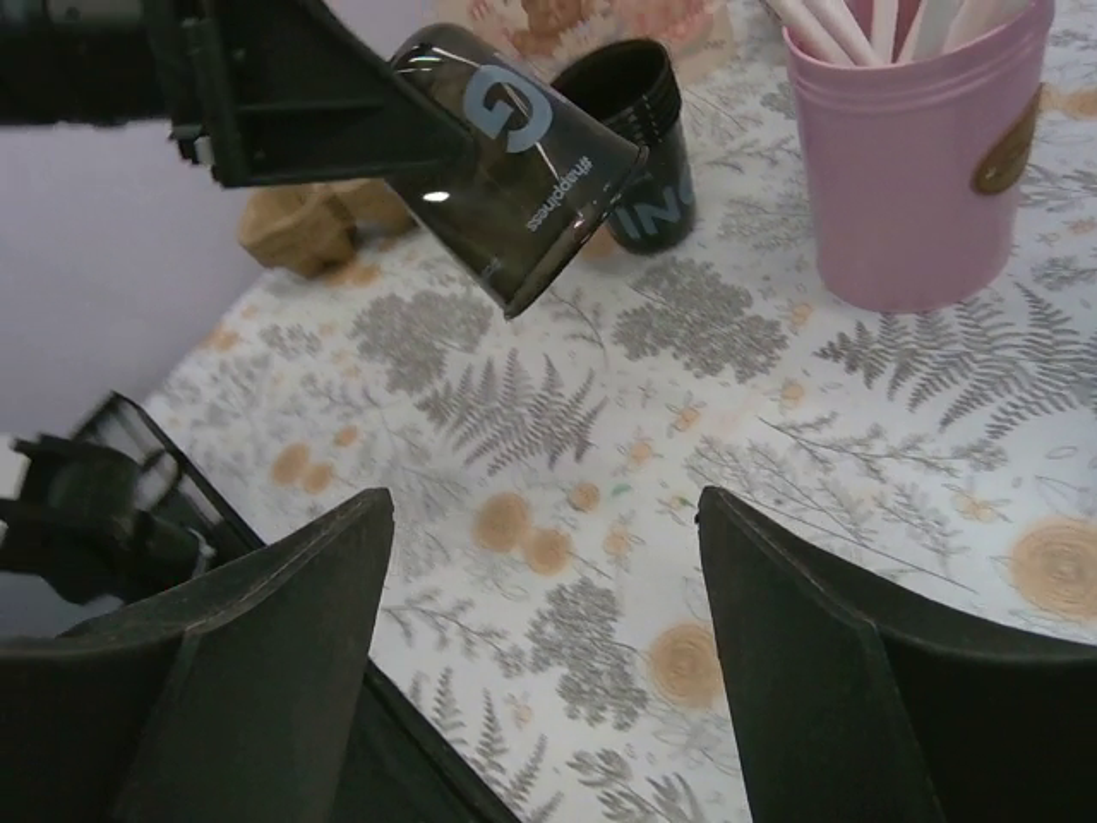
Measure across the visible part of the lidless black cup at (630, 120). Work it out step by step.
Actual span: about 13.6 cm
Opposite edges: (602, 49), (678, 242)
Apparent span = sqrt((678 - 602)^2 + (242 - 49)^2) = 207 px
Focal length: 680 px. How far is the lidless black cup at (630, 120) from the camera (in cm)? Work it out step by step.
Depth = focal length * actual span / apparent span = 680 * 13.6 / 207 = 44.7 cm
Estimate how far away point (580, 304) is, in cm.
49.8
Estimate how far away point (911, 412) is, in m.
0.352
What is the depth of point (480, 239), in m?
0.250
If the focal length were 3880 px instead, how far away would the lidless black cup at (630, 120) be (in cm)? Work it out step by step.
Depth = focal length * actual span / apparent span = 3880 * 13.6 / 207 = 254.9 cm
